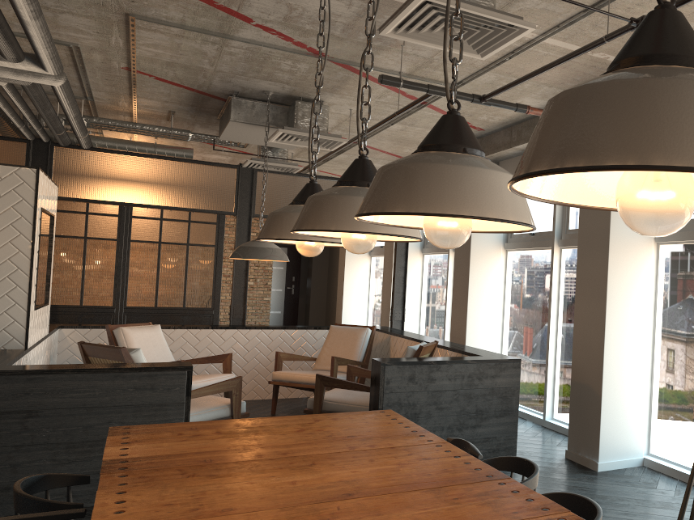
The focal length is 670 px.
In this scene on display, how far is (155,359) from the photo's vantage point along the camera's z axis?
729 cm

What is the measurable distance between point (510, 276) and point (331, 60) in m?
3.39

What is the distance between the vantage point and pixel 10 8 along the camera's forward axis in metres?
5.47

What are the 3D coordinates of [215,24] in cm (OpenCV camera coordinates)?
(-83, -159, 515)

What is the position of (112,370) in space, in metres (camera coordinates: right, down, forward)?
(-1.32, 0.67, 4.76)

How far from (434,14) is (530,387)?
482 centimetres

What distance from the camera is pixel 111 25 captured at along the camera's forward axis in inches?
217

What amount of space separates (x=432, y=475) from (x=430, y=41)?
2365 millimetres

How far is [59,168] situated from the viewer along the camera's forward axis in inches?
343

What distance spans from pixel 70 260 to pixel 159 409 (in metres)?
5.41

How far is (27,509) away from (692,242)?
4.24m

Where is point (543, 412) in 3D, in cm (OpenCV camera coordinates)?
(192, 156, 663)

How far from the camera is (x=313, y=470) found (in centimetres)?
241

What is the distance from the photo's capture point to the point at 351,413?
11.1 ft

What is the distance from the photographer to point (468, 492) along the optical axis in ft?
6.82

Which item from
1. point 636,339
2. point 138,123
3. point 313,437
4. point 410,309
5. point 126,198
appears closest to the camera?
point 313,437

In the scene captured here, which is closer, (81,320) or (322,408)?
(322,408)

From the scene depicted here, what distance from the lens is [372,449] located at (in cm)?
267

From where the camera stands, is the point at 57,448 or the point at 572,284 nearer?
the point at 57,448

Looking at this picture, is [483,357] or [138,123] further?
[138,123]

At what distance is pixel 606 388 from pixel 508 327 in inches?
109

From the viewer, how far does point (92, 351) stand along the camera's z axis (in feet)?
18.0

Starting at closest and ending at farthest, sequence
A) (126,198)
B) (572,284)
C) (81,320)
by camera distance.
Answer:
(572,284)
(126,198)
(81,320)
